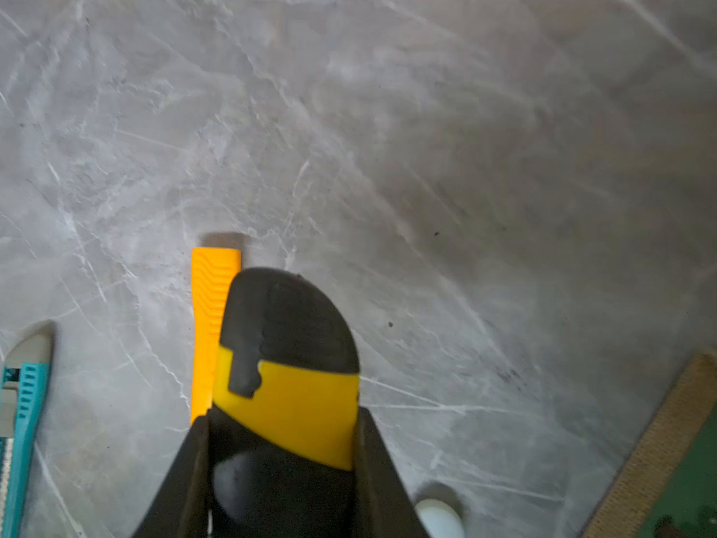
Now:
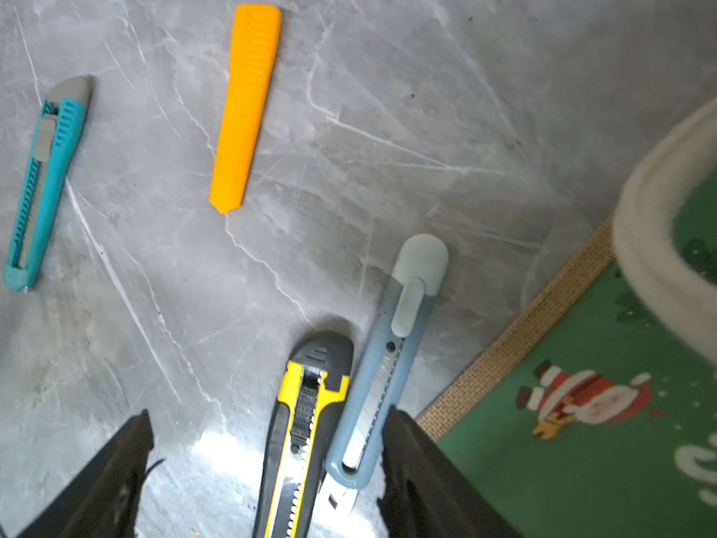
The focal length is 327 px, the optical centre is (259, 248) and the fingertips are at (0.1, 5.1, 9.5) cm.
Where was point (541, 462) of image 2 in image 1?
out of view
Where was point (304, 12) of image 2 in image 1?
[264, 237]
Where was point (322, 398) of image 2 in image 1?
out of view
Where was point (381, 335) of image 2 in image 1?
out of view
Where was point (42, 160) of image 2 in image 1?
[7, 436]
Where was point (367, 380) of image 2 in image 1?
out of view
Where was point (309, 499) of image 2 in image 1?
out of view
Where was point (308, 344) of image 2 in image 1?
out of view
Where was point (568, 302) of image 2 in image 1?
out of view
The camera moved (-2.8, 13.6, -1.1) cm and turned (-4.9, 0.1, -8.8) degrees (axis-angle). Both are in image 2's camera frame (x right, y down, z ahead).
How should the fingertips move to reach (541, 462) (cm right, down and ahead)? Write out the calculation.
Same point in image 1: out of view, so can't triangulate
Depth by eye ≈ 13.4 cm
Right of the camera ≈ 11.6 cm
Down from the camera ≈ 8.2 cm
From the fingertips = (right, down, depth) - fingertips = (11.6, 8.2, 13.4) - (0.1, 5.1, 9.5) = (11.5, 3.1, 3.9) cm
Between the fingers? no
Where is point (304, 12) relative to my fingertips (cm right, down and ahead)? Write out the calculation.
Same point in image 1: (264, 237)
Lens distortion: small, but non-square pixels can throw off triangulation
Depth by eye ≈ 24.3 cm
Right of the camera ≈ 3.3 cm
Down from the camera ≈ -16.3 cm
From the fingertips = (right, down, depth) - fingertips = (3.3, -16.3, 24.3) - (0.1, 5.1, 9.5) = (3.2, -21.4, 14.8) cm
Between the fingers? no
